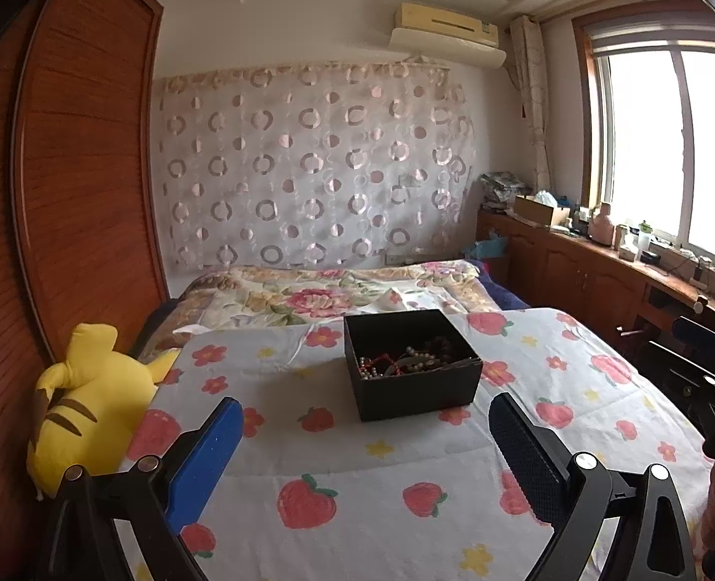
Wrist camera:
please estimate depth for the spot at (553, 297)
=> approximately 1.51 metres
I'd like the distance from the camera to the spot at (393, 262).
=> approximately 2.30 metres
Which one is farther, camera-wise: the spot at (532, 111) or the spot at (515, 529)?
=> the spot at (532, 111)
